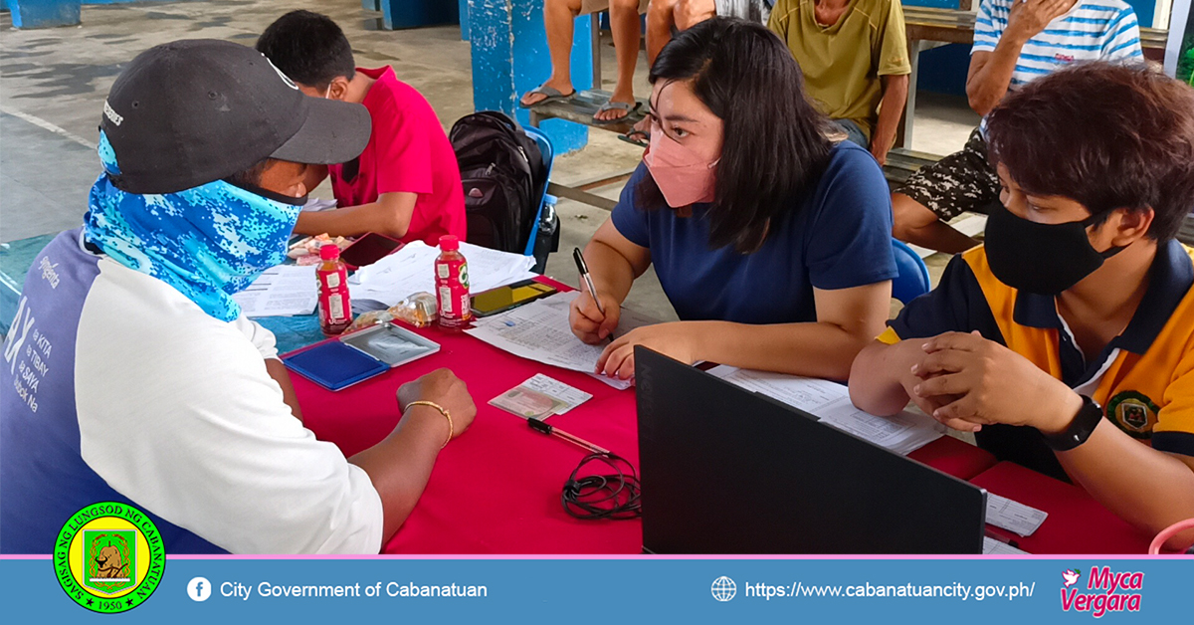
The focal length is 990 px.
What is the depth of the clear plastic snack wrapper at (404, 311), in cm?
209.8
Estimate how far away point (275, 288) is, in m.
2.260
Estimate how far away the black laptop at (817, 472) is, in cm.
101.4
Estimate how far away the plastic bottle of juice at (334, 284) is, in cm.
207.2
